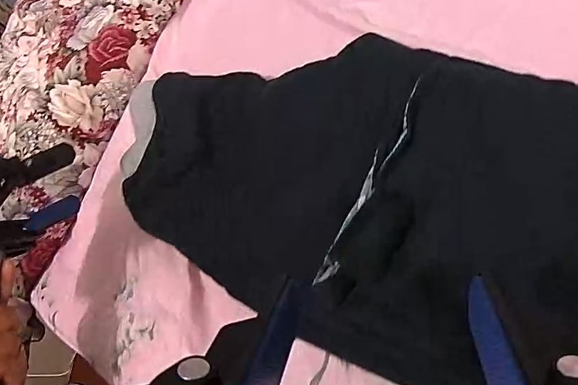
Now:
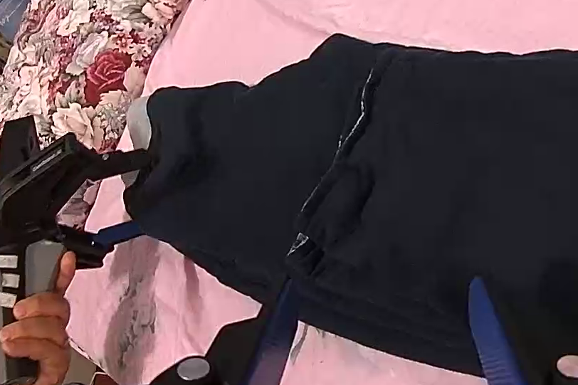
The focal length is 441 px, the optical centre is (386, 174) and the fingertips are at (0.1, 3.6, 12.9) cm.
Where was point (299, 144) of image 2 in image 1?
[327, 155]
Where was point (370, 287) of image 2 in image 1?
[405, 324]
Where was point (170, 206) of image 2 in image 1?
[173, 203]
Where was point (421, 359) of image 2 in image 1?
out of view
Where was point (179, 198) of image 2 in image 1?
[184, 196]
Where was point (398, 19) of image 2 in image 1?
[438, 23]
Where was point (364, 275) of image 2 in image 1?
[399, 310]
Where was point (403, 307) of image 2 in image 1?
[445, 352]
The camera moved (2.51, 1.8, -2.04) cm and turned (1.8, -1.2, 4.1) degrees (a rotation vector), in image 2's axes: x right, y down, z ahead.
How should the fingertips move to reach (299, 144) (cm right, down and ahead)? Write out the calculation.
Match in image 1: (327, 155)
Lens distortion: small
Without the rotation = (327, 155) rotated by (-1.8, 1.2, -4.1) degrees = (336, 173)
Shift in x = 336 - 299 = 37 px
Pixels from centre = 336 - 386 = -50 px
Depth = (focal length * move right - pixels from centre * move ahead) / shift = (441 * 2.51 - (-50) * (-2.04)) / 37 = (1106.91 - 102) / 37 = 1004.91 / 37 = 27.2 cm
Right of the camera = (x - centre x) * depth / focal length = (299 - 386) * 27.2 / 441 = -5.4 cm
Down from the camera = (y - centre y) * depth / focal length = (144 - 174) * 27.2 / 441 = -1.9 cm
From the fingertips = (right, down, depth) - fingertips = (-5.4, -1.9, 27.2) - (0.1, 3.6, 12.9) = (-5.5, -5.5, 14.3) cm
Between the fingers? no
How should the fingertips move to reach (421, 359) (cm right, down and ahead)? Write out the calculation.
Match in image 1: out of view, so can't triangulate
Estimated depth ~ 18.6 cm
Right of the camera ~ 1.6 cm
Down from the camera ~ 8.4 cm
From the fingertips = (right, down, depth) - fingertips = (1.6, 8.4, 18.6) - (0.1, 3.6, 12.9) = (1.5, 4.8, 5.7) cm
Between the fingers? no
